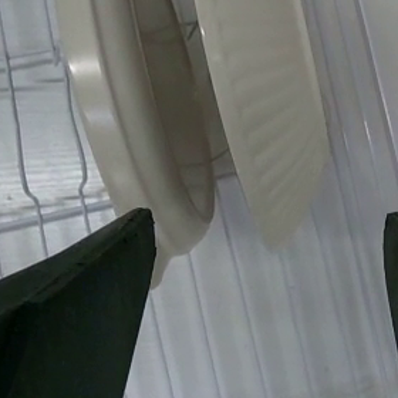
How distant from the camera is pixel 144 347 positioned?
408 millimetres

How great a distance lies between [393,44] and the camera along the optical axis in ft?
1.297

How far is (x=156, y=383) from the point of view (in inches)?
16.04

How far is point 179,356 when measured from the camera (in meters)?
0.406

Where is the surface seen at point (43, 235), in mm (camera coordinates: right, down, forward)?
(-106, 24, 411)

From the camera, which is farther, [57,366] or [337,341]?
[337,341]

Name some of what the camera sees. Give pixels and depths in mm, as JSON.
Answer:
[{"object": "smooth-backed plate", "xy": [127, 85], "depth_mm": 219}, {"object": "ribbed-backed plate", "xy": [255, 57], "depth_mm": 204}]

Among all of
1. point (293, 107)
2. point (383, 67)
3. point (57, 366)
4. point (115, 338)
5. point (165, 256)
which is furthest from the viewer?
point (383, 67)

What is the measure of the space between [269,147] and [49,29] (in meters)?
0.255

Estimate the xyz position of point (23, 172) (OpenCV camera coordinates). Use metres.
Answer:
(-0.120, -0.019, 0.410)

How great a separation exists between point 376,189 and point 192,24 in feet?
0.590

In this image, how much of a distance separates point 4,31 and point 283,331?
29.1 centimetres

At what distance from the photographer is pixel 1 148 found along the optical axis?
412 millimetres

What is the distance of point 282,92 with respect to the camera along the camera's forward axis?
0.214 metres

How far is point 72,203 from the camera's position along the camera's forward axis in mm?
409

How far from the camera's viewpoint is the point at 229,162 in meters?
0.402

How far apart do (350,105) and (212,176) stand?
0.115 metres
